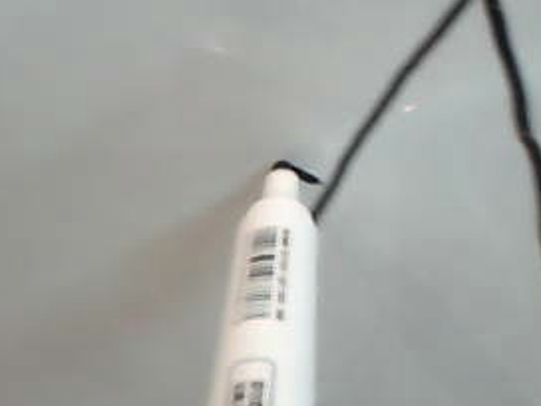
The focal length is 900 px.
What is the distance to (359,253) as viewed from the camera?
191 mm

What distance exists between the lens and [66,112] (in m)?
0.22

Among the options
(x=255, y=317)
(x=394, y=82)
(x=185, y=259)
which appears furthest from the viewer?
(x=185, y=259)

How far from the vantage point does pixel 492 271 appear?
17.5 cm

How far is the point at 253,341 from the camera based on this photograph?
123mm

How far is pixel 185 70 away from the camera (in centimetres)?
19.3

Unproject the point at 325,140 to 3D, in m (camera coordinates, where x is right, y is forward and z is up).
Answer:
(0.011, 0.183, 0.013)

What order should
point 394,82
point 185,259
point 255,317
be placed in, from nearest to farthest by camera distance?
point 255,317 < point 394,82 < point 185,259

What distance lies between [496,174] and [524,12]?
3.1cm

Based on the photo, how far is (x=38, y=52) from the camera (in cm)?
21.3

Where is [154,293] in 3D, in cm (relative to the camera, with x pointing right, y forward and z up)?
(-2.9, 23.0, -2.3)

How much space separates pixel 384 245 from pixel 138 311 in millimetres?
78

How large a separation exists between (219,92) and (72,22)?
0.04 meters

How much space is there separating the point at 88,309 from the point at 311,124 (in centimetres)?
9.6

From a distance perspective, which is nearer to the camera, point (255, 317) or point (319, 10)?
point (255, 317)

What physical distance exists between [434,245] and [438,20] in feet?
0.15

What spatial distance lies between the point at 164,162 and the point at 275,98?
0.04 m

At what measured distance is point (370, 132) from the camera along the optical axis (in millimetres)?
176

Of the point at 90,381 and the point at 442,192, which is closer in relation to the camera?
the point at 442,192

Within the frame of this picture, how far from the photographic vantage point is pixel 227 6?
0.592 feet

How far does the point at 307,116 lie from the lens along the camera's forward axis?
182 mm

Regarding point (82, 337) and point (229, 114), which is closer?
point (229, 114)

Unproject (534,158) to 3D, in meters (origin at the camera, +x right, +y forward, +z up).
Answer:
(0.048, 0.161, 0.008)
